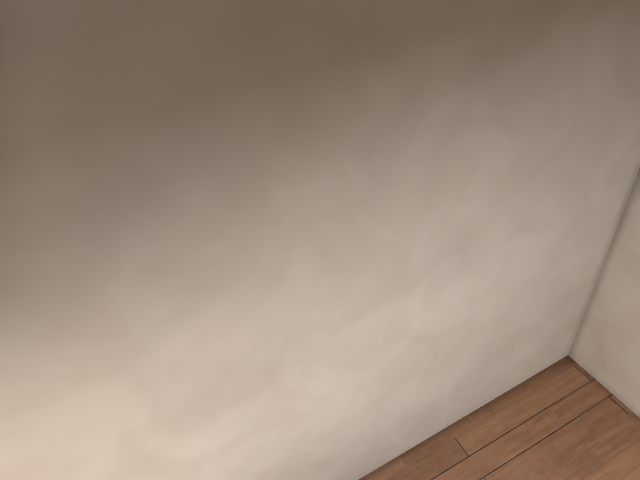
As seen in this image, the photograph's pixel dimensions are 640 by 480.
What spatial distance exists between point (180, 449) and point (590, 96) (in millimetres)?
2028

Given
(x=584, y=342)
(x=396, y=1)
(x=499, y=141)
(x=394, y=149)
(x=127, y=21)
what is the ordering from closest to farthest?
(x=127, y=21), (x=396, y=1), (x=394, y=149), (x=499, y=141), (x=584, y=342)

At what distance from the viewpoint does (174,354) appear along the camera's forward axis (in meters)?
1.31

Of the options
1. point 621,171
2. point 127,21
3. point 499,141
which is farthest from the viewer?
point 621,171

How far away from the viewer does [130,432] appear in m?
1.43

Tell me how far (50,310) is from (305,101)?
842 millimetres

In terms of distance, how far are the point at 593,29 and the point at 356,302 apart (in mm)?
1191

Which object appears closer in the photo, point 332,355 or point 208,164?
point 208,164

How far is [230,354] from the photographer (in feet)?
4.67

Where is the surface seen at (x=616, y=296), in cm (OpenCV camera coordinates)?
(166.8, 31.8, 230.0)

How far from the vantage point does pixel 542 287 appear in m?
2.14

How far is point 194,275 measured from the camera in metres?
1.18

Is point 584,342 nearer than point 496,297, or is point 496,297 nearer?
point 496,297

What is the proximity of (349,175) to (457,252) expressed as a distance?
688 mm

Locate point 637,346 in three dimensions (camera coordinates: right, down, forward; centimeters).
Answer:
(179.2, 60.1, 230.9)

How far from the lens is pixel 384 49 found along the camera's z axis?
3.404ft

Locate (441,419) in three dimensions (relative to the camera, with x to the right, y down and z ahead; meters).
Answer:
(0.763, 1.127, 2.568)

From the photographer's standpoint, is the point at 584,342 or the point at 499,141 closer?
the point at 499,141

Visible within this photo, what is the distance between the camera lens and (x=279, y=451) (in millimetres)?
1940

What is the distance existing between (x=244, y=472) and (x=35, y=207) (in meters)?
1.56

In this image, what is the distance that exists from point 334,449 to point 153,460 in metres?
0.97

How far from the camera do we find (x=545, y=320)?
7.856 feet

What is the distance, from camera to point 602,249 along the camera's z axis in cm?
219.1
